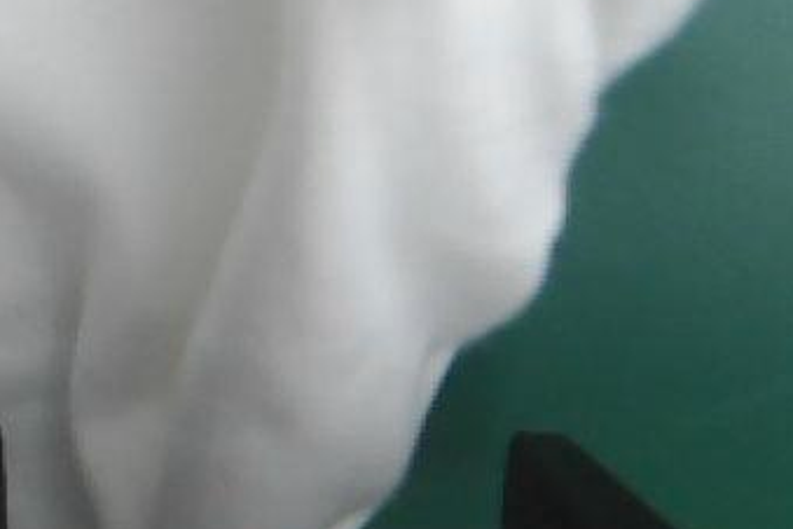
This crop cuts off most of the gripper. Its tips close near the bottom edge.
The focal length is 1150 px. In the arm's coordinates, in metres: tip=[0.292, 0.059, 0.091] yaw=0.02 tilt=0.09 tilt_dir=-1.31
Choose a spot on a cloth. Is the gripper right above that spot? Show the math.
Cloth: at (99, 76)
Where the gripper would land: (253, 511)
Error right in the picture ≈ -0.016 m
Error up in the picture ≈ 0.044 m
Picture right, in the arm's axes = (cos(yaw), sin(yaw)) = (cos(0.02), sin(0.02)) = (1.000, 0.020)
Picture up, in the arm's axes = (-sin(yaw), cos(yaw)) = (-0.020, 1.000)
Move = error right × picture right + error up × picture up = -0.016 × (1.000, 0.020) + 0.044 × (-0.020, 1.000) = (-0.017, 0.044) m
Target = tip + move = (0.292, 0.059) + (-0.017, 0.044) = (0.275, 0.103) m
Distance to move = √((-0.017)² + 0.044²) = 0.047 m
Lined up (within 0.02 m)? 0.047 ≥ 0.02, so no
